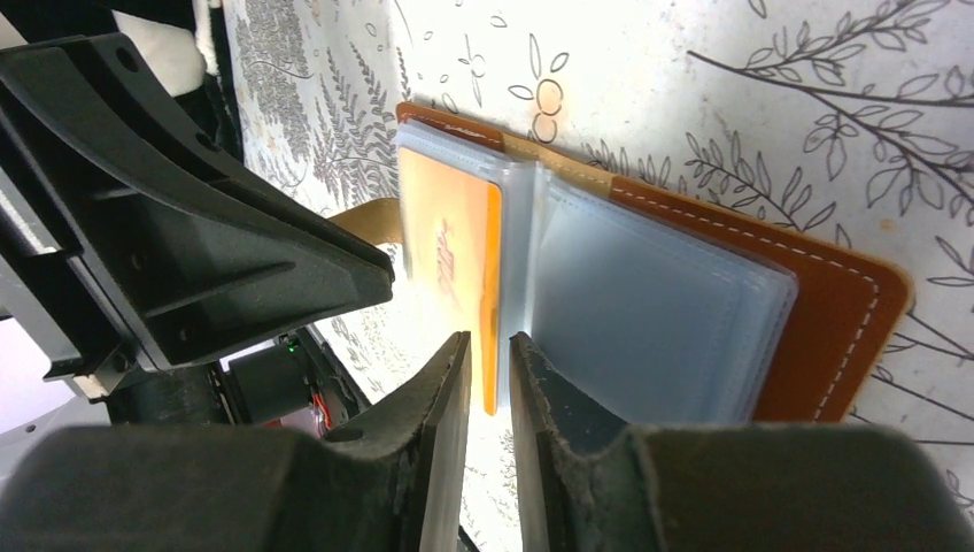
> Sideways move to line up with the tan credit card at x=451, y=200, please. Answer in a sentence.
Lining my fingers up with the tan credit card at x=451, y=200 takes a sideways move of 1.1 cm to the left.
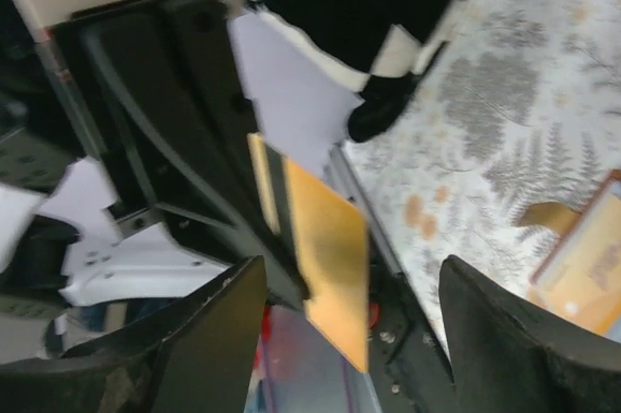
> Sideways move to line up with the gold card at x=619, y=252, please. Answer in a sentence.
Lining my fingers up with the gold card at x=619, y=252 takes a sideways move of 16.2 cm to the right.
